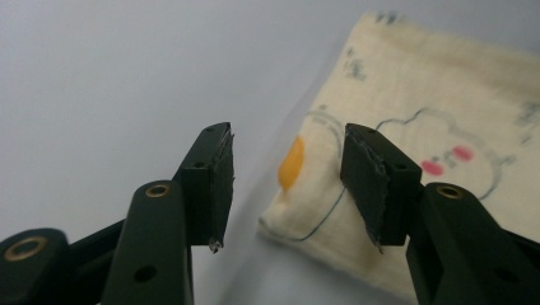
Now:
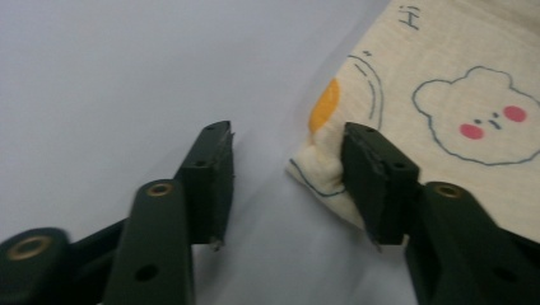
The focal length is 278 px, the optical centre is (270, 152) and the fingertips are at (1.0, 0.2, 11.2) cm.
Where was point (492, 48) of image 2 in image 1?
[431, 90]
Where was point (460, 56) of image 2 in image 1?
[407, 97]
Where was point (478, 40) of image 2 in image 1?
[418, 83]
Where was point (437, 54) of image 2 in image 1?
[387, 96]
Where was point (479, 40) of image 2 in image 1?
[419, 83]
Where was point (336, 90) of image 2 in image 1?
[301, 145]
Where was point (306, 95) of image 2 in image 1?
[271, 158]
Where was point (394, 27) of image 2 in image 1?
[344, 80]
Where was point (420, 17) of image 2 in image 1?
[365, 67]
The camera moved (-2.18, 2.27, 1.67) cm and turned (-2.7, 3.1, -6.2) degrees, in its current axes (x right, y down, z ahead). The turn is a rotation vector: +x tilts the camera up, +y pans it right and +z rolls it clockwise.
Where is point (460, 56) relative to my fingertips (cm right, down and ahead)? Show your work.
Same point in image 1: (407, 97)
Lens distortion: small
Corrected for the turn = (407, 97) rotated by (2.7, -3.1, 6.2) degrees = (396, 99)
Shift in x = 396 - 460 = -64 px
Pixels from centre = 396 - 270 = 126 px
Depth = (focal length * move right - pixels from centre * move ahead) / shift = (278 * (-2.18) - 126 * 1.67) / (-64) = (-606.04 - 210.42) / (-64) = -816.46 / (-64) = 12.8 cm
Right of the camera ≈ 8.9 cm
Down from the camera ≈ -4.5 cm
From the fingertips = (right, down, depth) - fingertips = (8.9, -4.5, 12.8) - (1.0, 0.2, 11.2) = (7.9, -4.7, 1.6) cm
Between the fingers? no
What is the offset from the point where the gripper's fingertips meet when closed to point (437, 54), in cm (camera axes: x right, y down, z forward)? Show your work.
Same point in image 1: (387, 96)
Lens distortion: small
Corrected for the turn = (387, 96) rotated by (2.7, -3.1, 6.2) degrees = (377, 96)
Shift in x = 377 - 437 = -60 px
Pixels from centre = 377 - 270 = 107 px
Depth = (focal length * move right - pixels from centre * move ahead) / shift = (278 * (-2.18) - 107 * 1.67) / (-60) = (-606.04 - 178.69) / (-60) = -784.73 / (-60) = 13.1 cm
Right of the camera ≈ 8.0 cm
Down from the camera ≈ -4.7 cm
From the fingertips = (right, down, depth) - fingertips = (8.0, -4.7, 13.1) - (1.0, 0.2, 11.2) = (7.0, -4.9, 1.9) cm
Between the fingers? no
